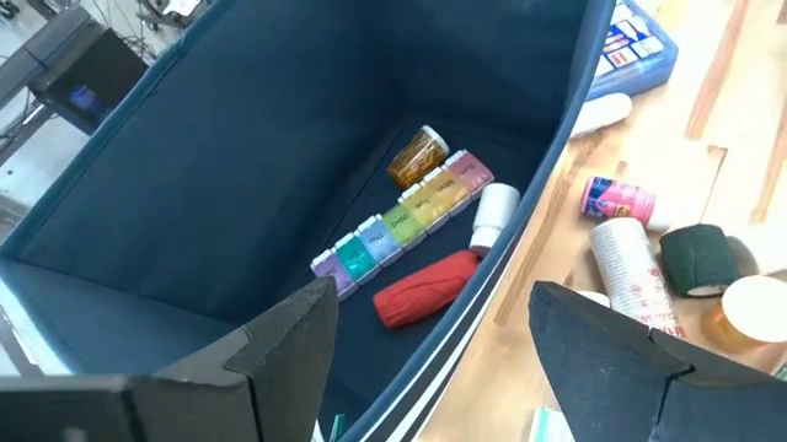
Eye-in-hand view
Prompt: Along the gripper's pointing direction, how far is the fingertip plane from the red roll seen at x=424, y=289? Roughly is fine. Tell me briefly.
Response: Approx. 25 cm.

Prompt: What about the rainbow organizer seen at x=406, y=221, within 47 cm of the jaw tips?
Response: yes

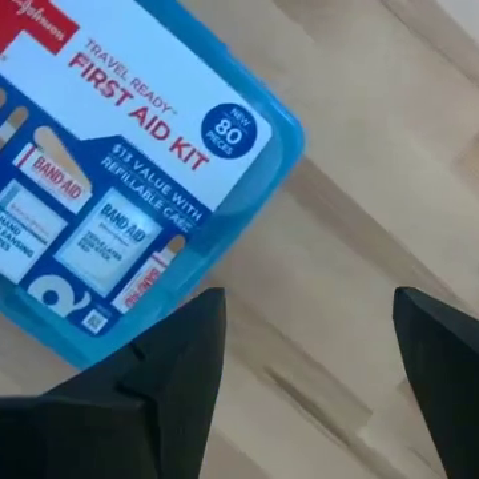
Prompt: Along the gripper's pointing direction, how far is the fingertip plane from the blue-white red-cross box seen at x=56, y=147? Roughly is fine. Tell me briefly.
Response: Approx. 6 cm.

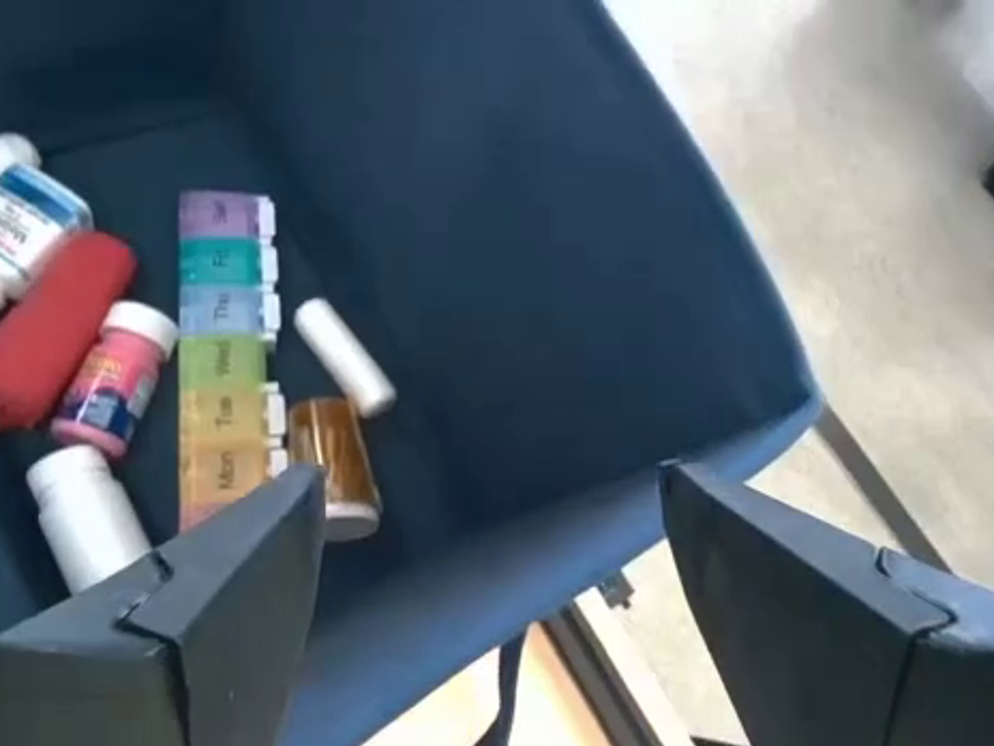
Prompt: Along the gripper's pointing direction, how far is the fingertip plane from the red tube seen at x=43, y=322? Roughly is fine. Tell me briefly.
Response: Approx. 25 cm.

